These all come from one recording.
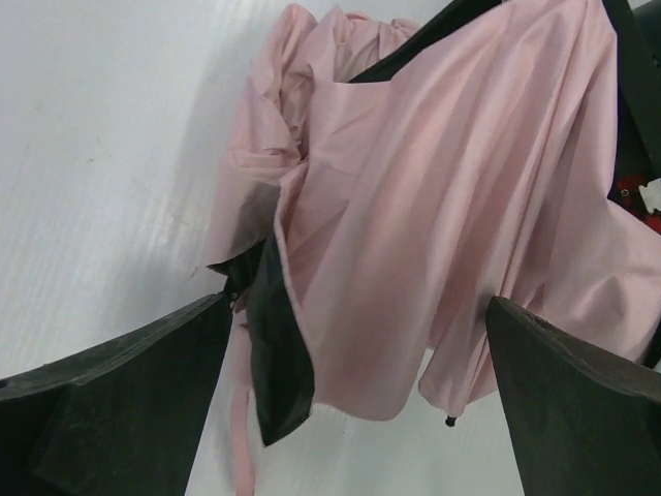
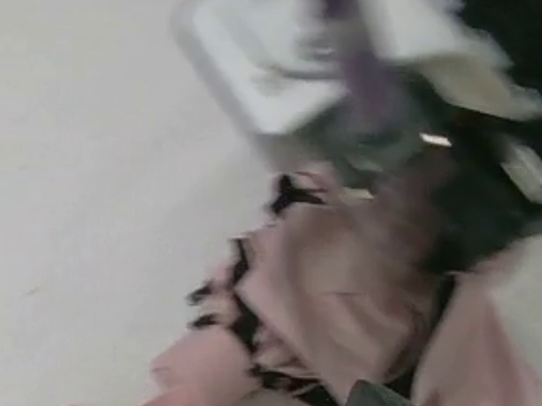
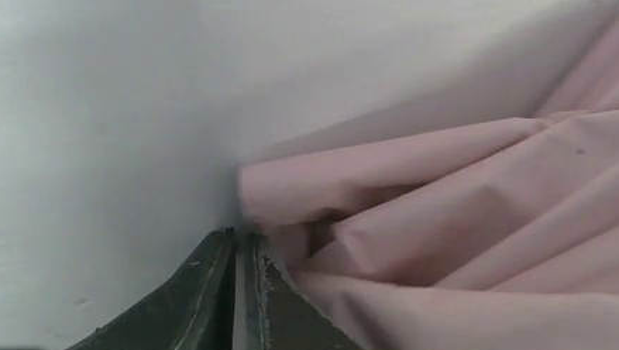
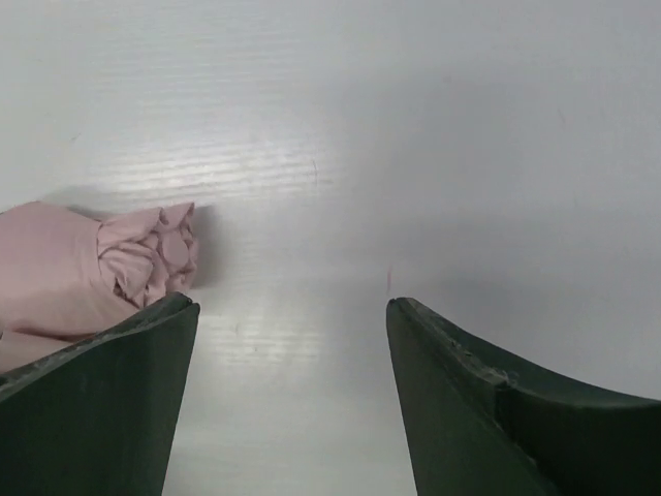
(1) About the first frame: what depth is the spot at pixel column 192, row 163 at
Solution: ~22.4 cm
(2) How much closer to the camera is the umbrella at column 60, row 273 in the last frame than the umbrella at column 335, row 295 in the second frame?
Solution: 9.1 cm
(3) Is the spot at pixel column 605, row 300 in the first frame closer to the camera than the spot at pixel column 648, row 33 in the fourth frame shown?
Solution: yes
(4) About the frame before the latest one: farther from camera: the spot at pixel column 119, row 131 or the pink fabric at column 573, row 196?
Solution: the pink fabric at column 573, row 196
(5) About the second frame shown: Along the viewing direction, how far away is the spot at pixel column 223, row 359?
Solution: ~28.5 cm
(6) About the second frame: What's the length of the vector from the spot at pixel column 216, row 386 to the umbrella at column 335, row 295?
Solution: ~5.3 cm
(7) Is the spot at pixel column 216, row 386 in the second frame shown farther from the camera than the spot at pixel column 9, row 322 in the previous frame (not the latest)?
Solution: yes
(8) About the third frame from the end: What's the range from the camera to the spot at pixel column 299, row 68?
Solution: ~17.3 cm
